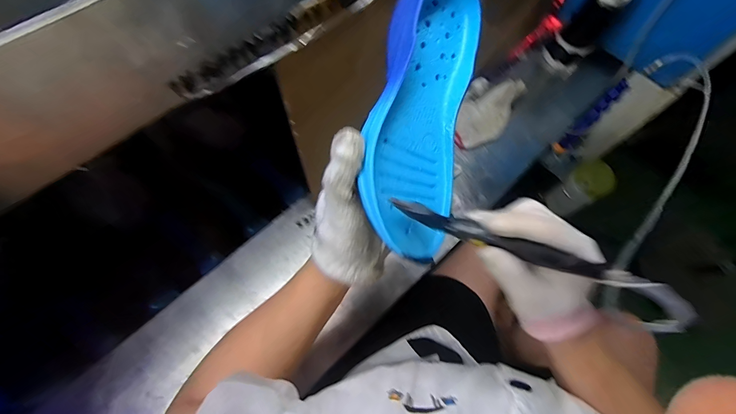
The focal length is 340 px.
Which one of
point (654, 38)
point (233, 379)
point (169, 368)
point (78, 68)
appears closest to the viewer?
point (233, 379)

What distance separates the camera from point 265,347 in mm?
304

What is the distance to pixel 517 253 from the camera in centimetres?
23.7

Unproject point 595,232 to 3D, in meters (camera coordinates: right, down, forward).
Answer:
(1.002, 0.111, 1.503)

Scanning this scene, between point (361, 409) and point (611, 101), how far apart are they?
2.000ft

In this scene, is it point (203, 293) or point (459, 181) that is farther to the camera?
point (459, 181)

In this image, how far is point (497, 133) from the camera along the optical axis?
644mm

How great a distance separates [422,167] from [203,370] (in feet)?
0.877

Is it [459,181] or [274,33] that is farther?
[459,181]

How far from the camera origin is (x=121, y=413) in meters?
0.447

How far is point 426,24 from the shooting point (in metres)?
0.287

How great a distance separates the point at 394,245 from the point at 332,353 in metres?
0.338

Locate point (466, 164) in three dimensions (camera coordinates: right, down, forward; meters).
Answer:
(0.180, -0.077, 0.624)

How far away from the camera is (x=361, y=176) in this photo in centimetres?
26.9

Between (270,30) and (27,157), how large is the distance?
0.309m

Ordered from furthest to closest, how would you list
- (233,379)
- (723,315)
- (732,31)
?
(723,315) → (732,31) → (233,379)

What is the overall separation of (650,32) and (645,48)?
1.19 inches

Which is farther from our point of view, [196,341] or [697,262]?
[697,262]

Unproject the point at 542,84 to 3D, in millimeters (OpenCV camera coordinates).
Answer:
(377, -265, 740)

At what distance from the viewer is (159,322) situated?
1.567 feet

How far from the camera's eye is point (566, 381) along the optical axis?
12.02 inches

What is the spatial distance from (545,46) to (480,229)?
666mm

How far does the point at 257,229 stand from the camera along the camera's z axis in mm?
610
